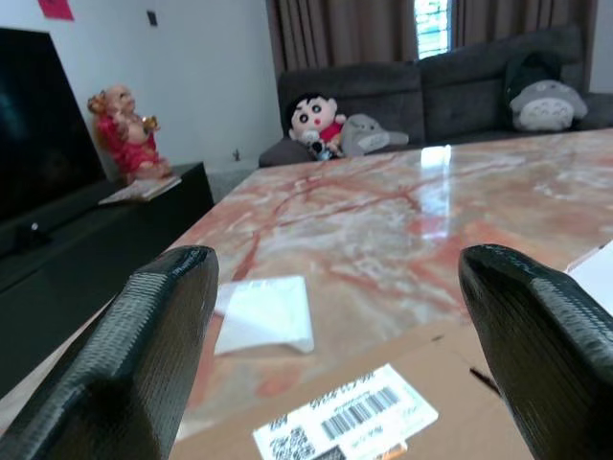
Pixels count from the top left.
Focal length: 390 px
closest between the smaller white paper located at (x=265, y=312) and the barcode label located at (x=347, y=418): the barcode label
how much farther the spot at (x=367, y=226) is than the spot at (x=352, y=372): 0.251 m
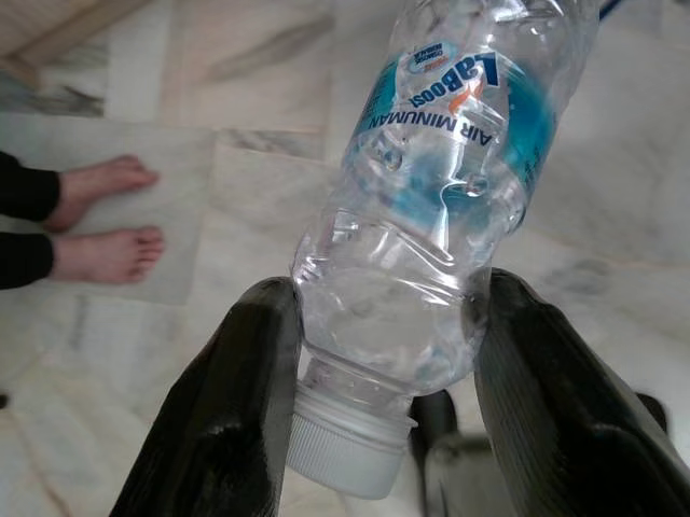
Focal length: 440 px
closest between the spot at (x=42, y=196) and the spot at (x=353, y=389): the spot at (x=353, y=389)
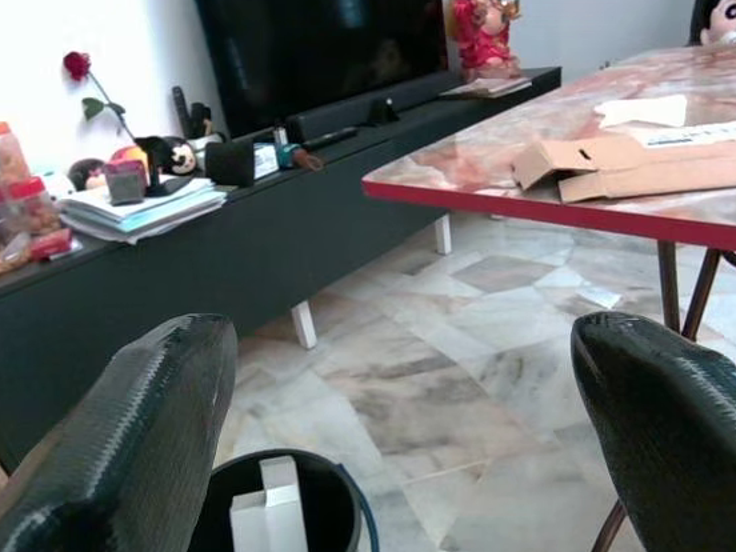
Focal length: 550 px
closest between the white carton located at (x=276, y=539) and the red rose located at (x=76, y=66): the white carton
